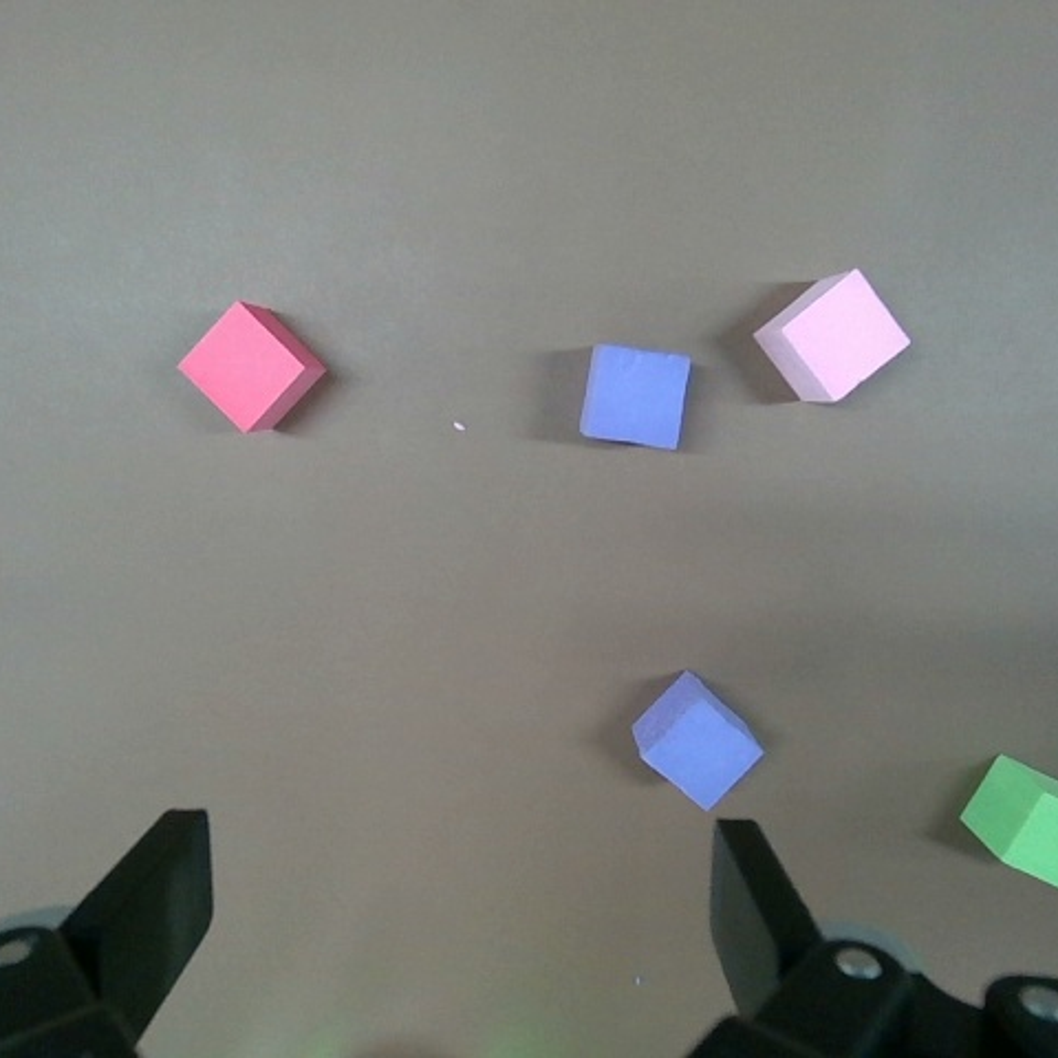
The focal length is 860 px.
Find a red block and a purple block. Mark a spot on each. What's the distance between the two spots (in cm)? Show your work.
Red block: at (252, 369), depth ≈ 54.7 cm
Purple block: at (697, 739), depth ≈ 57.5 cm
Gap across the image ≈ 38.0 cm
Depth gap = 57.5 - 54.7 = 2.8 cm
Total distance = sqrt(gap across the image^2 + depth gap^2) = sqrt(38.0^2 + 2.8^2) = 38.1 cm
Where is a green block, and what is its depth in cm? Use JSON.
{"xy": [1037, 825], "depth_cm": 59.0}
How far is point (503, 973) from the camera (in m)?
0.680
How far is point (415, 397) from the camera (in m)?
0.607
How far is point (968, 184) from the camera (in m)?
0.581
